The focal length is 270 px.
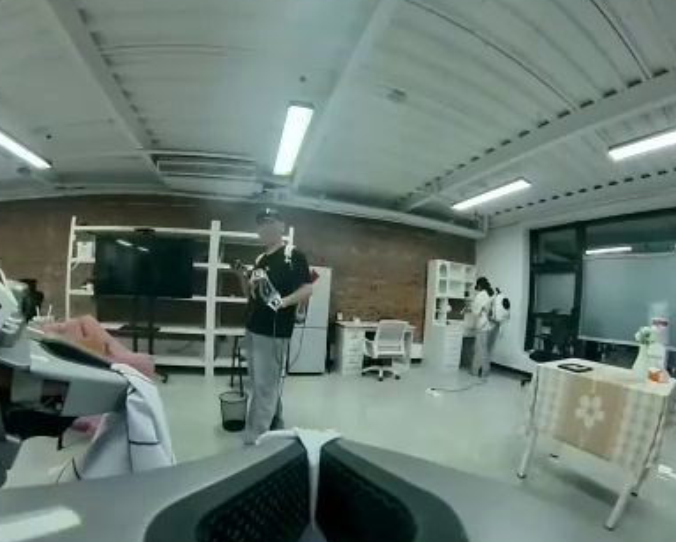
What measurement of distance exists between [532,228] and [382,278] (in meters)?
2.758

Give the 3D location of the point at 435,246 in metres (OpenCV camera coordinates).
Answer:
(1.759, -0.468, 4.760)

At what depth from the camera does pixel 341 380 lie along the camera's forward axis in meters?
3.235

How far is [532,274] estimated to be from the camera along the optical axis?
13.359ft

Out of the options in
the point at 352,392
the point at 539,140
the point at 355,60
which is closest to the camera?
the point at 355,60

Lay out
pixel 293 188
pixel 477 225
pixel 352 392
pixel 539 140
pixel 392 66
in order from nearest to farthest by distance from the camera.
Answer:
pixel 392 66 < pixel 539 140 < pixel 352 392 < pixel 293 188 < pixel 477 225

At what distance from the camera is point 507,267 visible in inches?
171.10

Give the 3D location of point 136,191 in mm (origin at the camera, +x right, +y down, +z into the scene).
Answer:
(-2869, -1236, 3244)

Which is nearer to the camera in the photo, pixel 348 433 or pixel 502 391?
pixel 348 433

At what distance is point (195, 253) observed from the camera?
2995 millimetres

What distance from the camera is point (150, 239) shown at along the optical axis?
271.4 centimetres

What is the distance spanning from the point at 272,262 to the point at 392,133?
1.927 meters

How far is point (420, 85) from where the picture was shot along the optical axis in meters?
1.925

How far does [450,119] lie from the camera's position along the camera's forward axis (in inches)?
89.77

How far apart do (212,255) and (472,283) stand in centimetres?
431.4

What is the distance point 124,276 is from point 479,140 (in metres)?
4.178

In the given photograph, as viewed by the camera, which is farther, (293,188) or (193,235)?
(293,188)

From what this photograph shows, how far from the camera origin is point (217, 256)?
10.327ft

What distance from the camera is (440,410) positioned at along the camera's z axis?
241.5 centimetres

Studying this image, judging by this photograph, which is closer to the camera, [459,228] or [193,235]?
[193,235]

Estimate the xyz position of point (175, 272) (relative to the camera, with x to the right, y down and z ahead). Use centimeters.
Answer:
(-187.3, -1.8, 277.8)

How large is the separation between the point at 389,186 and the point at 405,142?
1.173m

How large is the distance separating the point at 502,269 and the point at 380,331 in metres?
2.721
